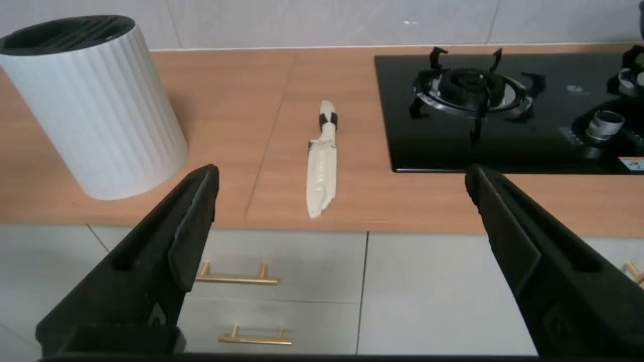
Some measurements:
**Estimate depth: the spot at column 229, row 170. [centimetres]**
roughly 48.3 cm

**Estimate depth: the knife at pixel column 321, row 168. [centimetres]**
roughly 45.7 cm

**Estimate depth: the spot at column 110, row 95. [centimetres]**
roughly 37.5 cm

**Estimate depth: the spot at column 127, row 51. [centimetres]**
roughly 38.2 cm

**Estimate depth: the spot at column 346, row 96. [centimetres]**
roughly 64.7 cm

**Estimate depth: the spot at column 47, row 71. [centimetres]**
roughly 32.8 cm

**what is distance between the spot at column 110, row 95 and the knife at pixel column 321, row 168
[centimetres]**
roughly 26.9 cm

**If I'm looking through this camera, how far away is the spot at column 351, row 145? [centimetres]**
roughly 52.0 cm

